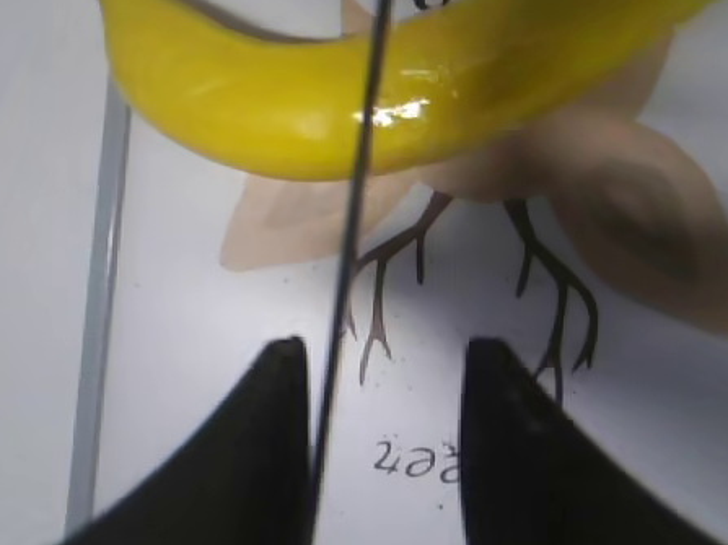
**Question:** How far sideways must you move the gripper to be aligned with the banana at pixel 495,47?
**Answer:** 2.5 cm right.

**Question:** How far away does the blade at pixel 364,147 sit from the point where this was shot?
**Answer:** 18.7 cm.

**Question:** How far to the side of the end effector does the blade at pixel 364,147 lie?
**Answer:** 0.4 cm left.

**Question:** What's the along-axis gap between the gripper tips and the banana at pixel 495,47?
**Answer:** 7.6 cm.

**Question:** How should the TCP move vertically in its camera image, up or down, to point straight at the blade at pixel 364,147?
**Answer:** Up.

